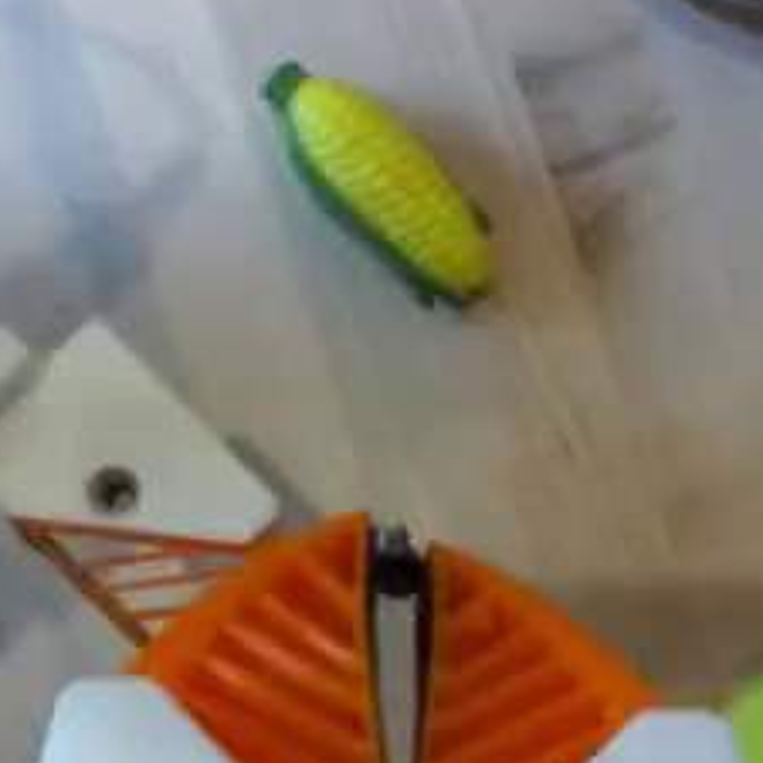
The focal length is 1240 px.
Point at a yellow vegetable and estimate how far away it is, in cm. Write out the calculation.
Pixel: (381, 178)
Endpoints: (272, 73), (487, 289)
Apparent size = √((487 − 272)² + (289 − 73)²) = 305 px
Actual size ≈ 9.9 cm
Distance = focal length × actual size / apparent size = 1240 × 9.9 / 305 = 40.2 cm
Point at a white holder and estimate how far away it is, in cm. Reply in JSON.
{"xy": [116, 445], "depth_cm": 25.3}
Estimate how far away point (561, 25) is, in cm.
42.8
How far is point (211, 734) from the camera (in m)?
0.17
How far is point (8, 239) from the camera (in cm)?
42.7
